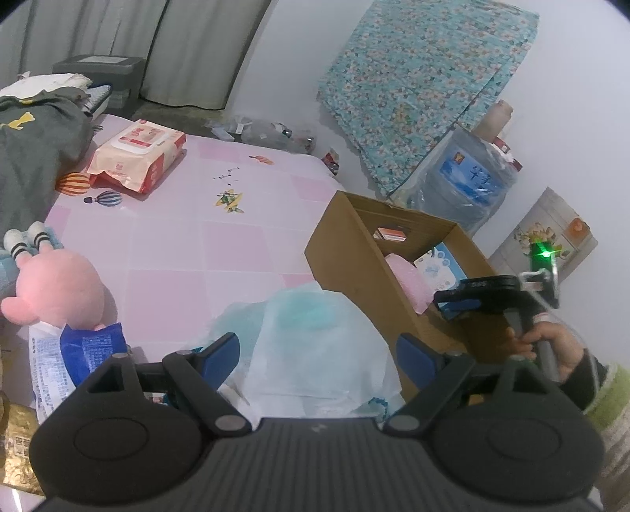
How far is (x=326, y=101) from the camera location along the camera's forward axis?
1758 mm

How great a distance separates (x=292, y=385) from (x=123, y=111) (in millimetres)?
1856

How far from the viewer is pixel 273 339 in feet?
0.687

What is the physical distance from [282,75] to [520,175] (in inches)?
66.24

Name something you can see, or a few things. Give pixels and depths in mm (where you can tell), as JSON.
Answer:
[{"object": "pale bag", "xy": [319, 355], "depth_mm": 201}, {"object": "pink plush", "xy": [59, 290]}, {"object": "carton", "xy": [354, 268], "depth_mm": 340}, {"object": "pink sheet", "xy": [189, 244], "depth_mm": 358}, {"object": "wipes pack", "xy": [138, 156], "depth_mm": 351}]

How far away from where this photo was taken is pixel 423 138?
1170mm

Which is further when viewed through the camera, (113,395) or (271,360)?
(271,360)

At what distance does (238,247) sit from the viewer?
1.298ft

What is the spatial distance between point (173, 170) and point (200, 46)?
73.66 inches

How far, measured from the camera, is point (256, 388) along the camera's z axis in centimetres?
18.1

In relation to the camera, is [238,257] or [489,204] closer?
[238,257]

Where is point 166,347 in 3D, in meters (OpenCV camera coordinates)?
(-0.149, 0.079, 0.251)

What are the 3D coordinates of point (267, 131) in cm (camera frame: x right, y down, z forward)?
(-34.2, -88.4, 176.2)

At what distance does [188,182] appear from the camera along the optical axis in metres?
0.446

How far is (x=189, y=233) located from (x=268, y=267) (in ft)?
0.395

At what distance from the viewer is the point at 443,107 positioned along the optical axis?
41.75 inches

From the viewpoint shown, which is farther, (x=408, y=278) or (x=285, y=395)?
(x=408, y=278)

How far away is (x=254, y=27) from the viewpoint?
1545 millimetres
